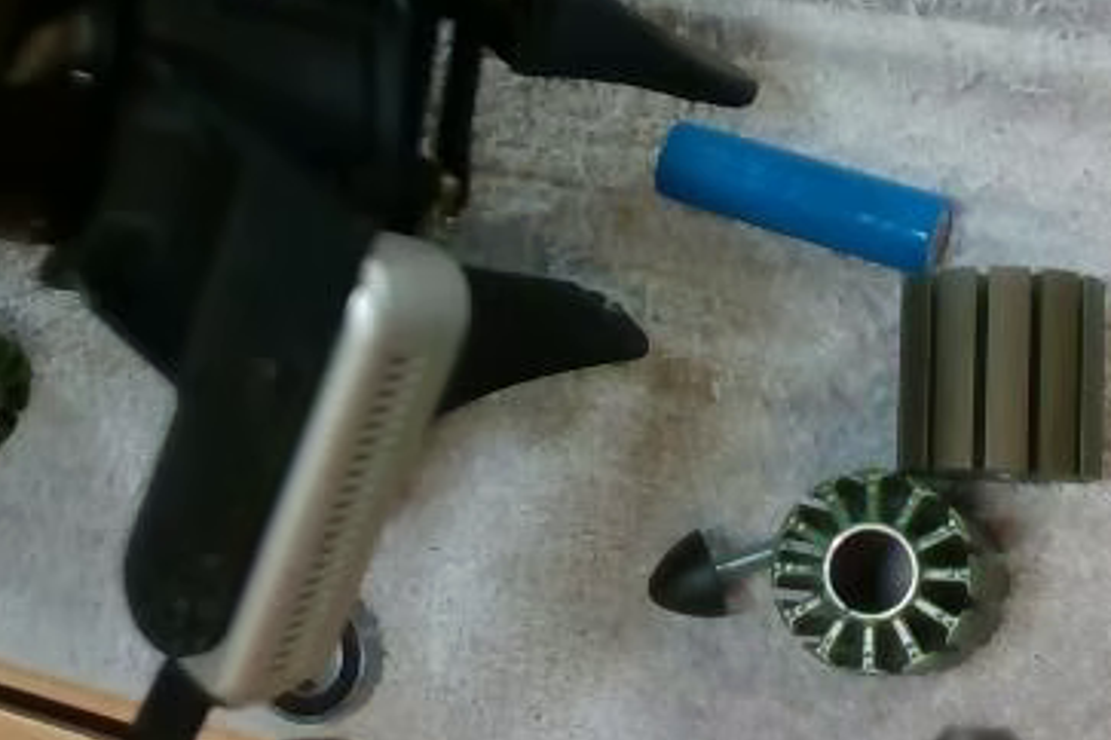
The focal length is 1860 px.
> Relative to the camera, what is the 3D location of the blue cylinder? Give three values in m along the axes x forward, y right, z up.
0.399, 0.071, 0.026
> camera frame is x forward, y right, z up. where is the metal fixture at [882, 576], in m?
0.364, 0.066, -0.046
